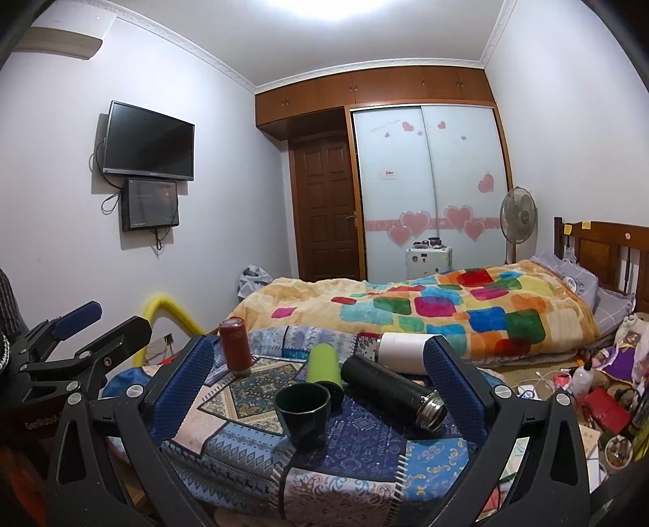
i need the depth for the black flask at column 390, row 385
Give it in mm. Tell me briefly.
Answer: Around 343 mm.
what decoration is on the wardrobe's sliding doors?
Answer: They have pink hearts and a pink horizontal band.
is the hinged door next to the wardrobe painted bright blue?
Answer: No, it's brown
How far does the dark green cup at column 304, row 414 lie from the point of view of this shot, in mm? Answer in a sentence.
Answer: I'd estimate 259 mm.
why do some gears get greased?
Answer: Grease cuts friction and wear between the teeth as they mesh.
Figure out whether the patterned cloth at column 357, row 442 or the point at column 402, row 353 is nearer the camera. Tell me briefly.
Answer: The patterned cloth, it seems.
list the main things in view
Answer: bed, wardrobe, door, wall TV, fan, air conditioner, cups, bottle, patterned cloth, gripper arms
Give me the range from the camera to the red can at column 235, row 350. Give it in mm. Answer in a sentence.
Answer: Its depth is about 492 mm.
